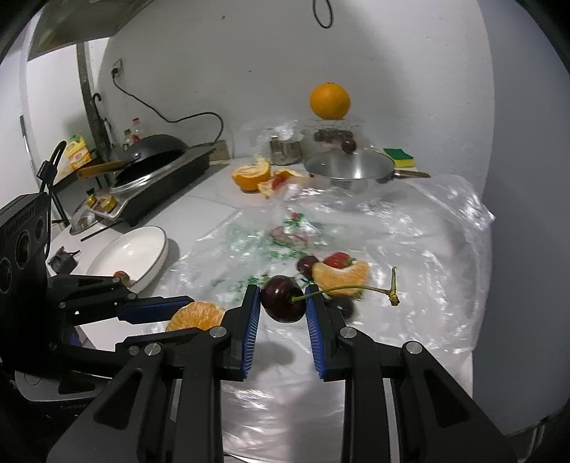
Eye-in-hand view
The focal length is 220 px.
What is the direct line distance between the point at 302,332 and the point at 102,186 in centimeters? Digits only. Answer: 149.7
the depth at the point at 300,259 in centimeters? Digits only. Answer: 25.9
Say whether the point at 378,69 sits closer to the lens than the point at 102,186 does. Answer: yes
